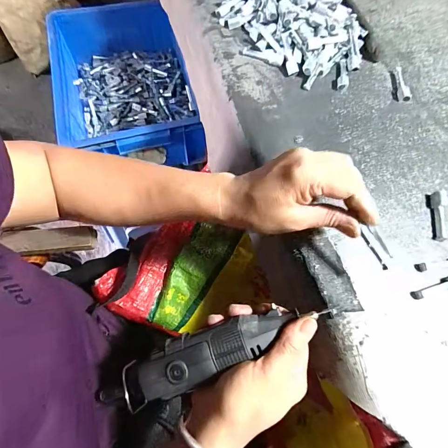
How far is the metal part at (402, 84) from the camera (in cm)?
41.2
